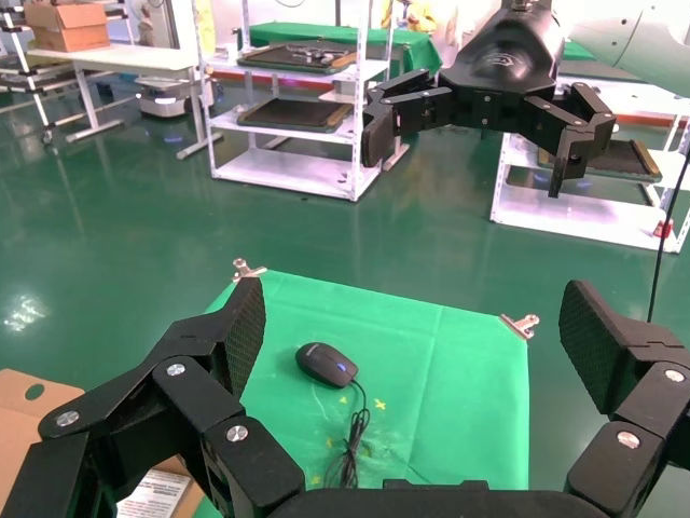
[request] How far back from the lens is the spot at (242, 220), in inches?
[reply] It's about 102.0 in away.
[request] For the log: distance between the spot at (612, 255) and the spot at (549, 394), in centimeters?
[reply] Close to 109.0 cm.
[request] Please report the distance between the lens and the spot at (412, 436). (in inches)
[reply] Around 25.3 in.
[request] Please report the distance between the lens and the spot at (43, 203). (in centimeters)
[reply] It's roughly 275.7 cm from the lens.
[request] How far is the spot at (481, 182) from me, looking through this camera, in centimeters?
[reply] Roughly 302.6 cm.
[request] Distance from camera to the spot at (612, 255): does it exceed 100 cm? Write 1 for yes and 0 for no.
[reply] 1
